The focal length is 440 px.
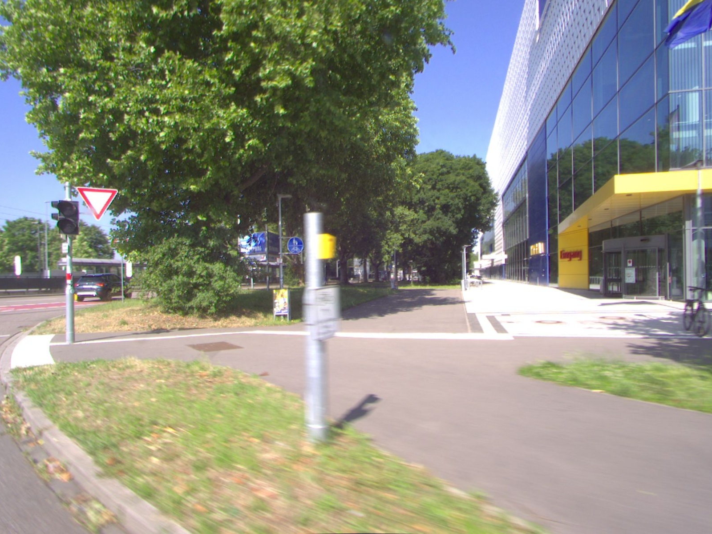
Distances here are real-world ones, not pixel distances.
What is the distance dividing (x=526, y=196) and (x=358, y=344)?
4746cm

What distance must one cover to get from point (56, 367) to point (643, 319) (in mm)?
15272

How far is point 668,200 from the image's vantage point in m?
19.7

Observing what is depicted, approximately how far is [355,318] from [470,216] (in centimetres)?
4321

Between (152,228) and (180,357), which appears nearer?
(180,357)

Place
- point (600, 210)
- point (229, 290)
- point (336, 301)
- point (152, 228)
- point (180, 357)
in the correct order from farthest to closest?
point (600, 210) > point (152, 228) > point (229, 290) > point (180, 357) > point (336, 301)

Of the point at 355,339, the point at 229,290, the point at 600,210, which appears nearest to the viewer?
the point at 355,339

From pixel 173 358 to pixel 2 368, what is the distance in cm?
272

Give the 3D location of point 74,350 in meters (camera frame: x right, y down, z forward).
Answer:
(-5.58, 1.60, 8.70)

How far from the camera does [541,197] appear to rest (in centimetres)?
4332

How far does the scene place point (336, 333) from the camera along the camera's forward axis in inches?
147

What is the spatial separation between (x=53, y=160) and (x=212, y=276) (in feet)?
18.4

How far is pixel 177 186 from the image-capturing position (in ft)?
45.6

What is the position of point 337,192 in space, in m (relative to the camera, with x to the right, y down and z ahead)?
(-1.31, -5.15, 31.77)

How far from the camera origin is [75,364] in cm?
718

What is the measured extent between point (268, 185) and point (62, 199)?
11.2 m

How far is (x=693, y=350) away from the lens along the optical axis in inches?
343

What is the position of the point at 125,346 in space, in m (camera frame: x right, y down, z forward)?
(-4.80, 1.60, 9.14)

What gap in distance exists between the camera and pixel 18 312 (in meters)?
16.9

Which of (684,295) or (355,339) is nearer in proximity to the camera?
(355,339)

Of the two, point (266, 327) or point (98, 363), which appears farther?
point (266, 327)

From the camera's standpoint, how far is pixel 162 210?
1599 cm

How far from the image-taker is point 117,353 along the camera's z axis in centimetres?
831
